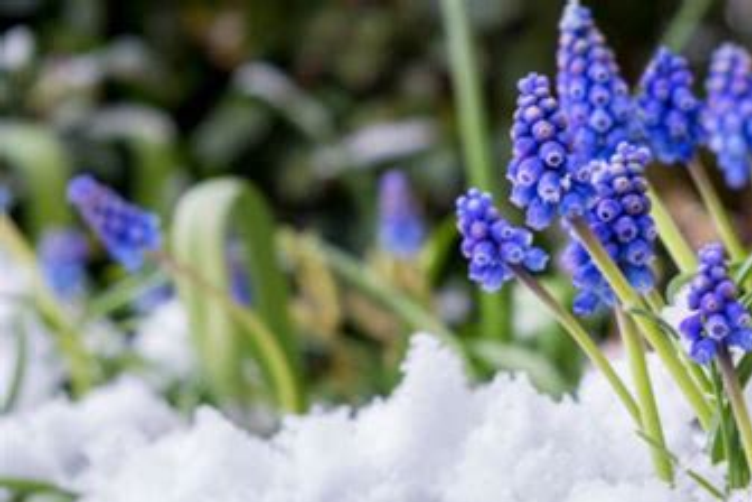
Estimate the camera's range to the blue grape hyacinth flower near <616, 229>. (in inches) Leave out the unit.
25.2
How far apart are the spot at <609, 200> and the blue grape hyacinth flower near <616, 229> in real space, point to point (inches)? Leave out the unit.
0.4
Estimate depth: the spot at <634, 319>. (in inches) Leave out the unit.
26.1
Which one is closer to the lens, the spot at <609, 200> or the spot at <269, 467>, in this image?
spot at <609, 200>
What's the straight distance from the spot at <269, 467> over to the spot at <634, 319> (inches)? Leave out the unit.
5.9
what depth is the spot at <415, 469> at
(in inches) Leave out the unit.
28.3
